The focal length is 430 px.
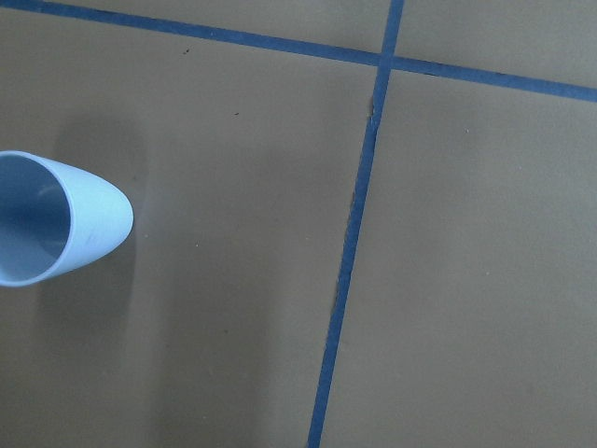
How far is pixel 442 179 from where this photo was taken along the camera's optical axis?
1.108 feet

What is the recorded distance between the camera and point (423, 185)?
0.339 metres

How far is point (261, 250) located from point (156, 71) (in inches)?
6.61

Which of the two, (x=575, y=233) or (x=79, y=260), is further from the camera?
(x=575, y=233)

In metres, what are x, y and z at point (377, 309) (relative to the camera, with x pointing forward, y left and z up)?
(0.343, -0.062, -0.069)

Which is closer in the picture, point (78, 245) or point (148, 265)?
point (78, 245)

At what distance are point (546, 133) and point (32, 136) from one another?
1.351 feet

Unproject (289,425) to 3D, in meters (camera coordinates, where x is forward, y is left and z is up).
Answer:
(0.350, 0.008, -0.164)

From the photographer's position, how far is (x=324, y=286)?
345 millimetres

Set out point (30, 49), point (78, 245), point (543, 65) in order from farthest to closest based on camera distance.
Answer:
point (30, 49), point (543, 65), point (78, 245)

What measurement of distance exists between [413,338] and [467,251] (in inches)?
3.17

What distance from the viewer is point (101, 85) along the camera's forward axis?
0.351 metres

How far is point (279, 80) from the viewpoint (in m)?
0.343

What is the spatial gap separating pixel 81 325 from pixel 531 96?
404 mm

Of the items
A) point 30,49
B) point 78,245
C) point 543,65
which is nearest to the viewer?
point 78,245

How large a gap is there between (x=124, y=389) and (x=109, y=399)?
0.016 m

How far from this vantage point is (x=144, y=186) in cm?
35.1

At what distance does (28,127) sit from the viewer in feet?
1.167

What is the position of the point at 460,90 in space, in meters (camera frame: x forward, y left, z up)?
(0.335, -0.125, 0.103)

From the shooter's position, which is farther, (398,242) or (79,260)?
(398,242)

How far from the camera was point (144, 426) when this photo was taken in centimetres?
35.7

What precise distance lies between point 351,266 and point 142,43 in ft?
0.808

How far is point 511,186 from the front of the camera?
0.335m
